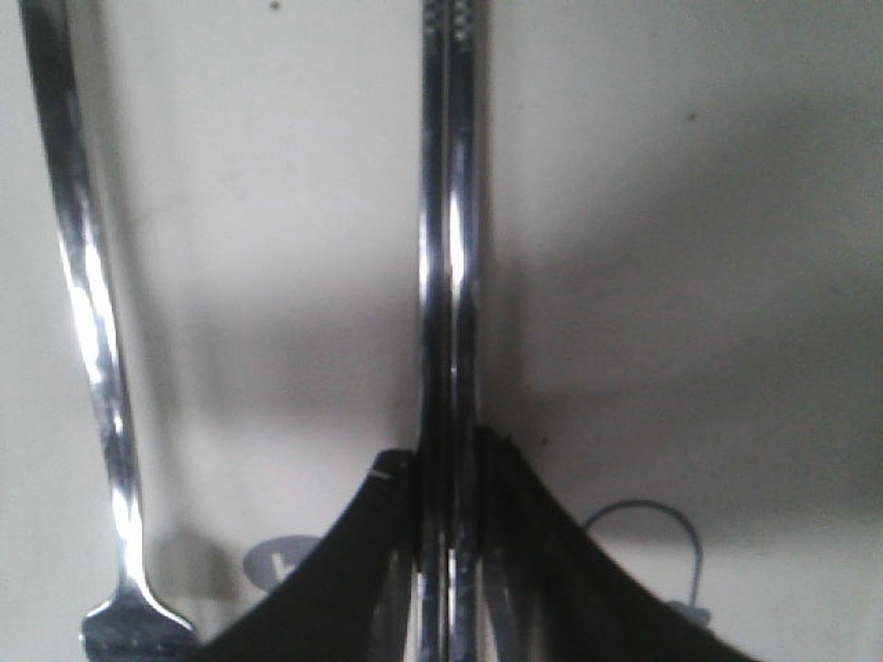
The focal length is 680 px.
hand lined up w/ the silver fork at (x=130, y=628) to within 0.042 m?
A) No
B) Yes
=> A)
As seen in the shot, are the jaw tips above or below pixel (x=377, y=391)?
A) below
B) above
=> A)
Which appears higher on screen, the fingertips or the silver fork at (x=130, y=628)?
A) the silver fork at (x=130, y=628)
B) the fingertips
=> B)
